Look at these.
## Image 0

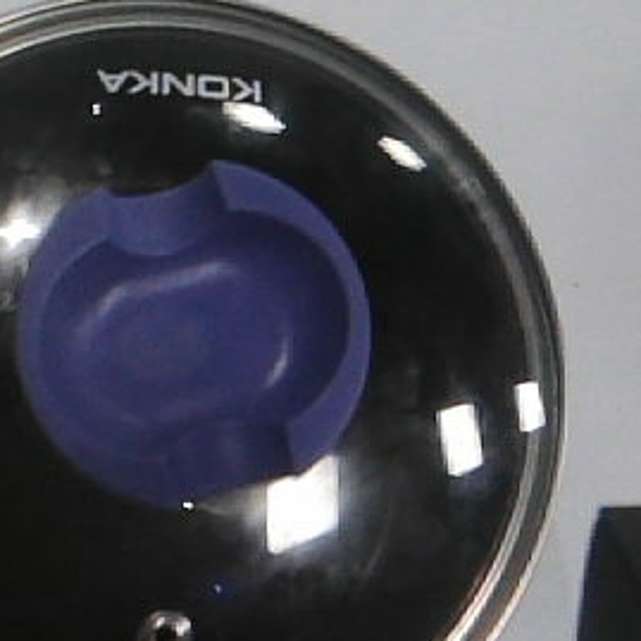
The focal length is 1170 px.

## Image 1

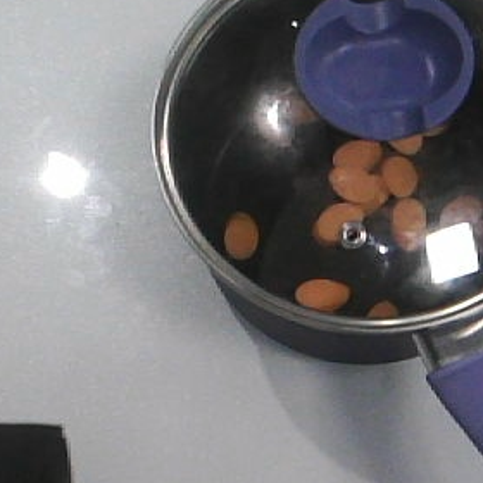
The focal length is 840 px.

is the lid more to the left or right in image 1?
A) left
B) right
B)
